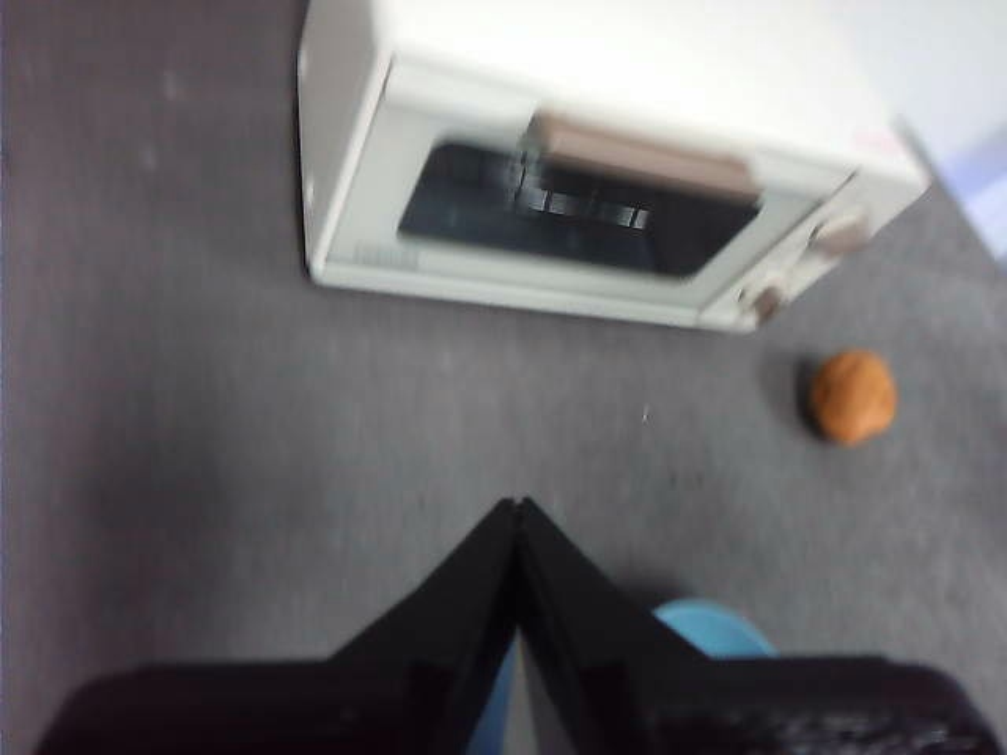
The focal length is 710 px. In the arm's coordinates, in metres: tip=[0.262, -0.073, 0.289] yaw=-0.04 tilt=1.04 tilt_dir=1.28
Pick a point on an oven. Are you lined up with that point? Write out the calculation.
Oven: at (600, 165)
Where the gripper would land if lowered vertically: below the image
Offset right in the image ≈ 0.083 m
Offset up in the image ≈ 0.253 m
Image right, in the arm's axes = (cos(yaw), sin(yaw)) = (cos(-0.04), sin(-0.04)) = (0.999, -0.040)
Image up, in the arm's axes = (-sin(yaw), cos(yaw)) = (0.040, 0.999)
Move = offset right · image right + offset up · image up = 0.083 · (0.999, -0.040) + 0.253 · (0.040, 0.999) = (0.093, 0.249) m
New position = tip + move = (0.262, -0.073) + (0.093, 0.249) = (0.355, 0.176) m
Distance to move = √(0.093² + 0.249²) = 0.266 m
Lined up (within 0.02 m)? 0.266 ≥ 0.02, so no
